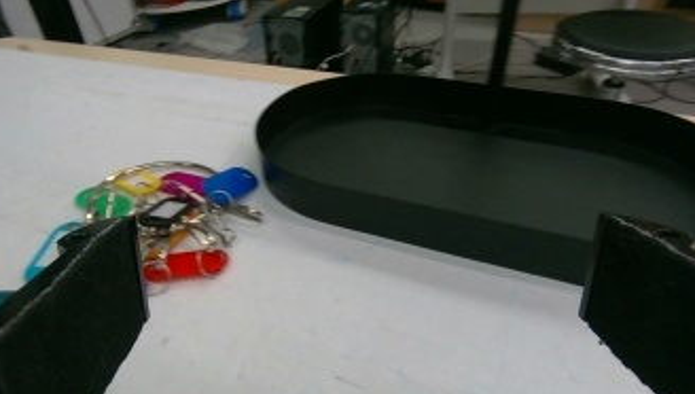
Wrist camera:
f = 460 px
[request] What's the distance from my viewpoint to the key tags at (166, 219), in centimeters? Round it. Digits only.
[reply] 26
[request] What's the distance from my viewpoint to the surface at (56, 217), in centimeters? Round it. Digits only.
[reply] 29
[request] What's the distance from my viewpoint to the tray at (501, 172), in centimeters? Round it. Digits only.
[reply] 32
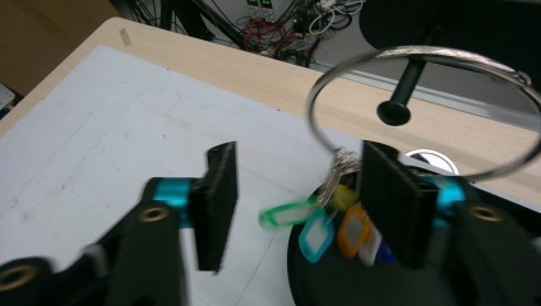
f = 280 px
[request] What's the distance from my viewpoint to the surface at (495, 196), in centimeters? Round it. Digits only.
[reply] 20
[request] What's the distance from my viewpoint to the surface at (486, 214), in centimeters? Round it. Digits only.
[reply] 7
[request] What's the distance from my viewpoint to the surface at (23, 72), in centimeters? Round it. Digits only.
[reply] 144
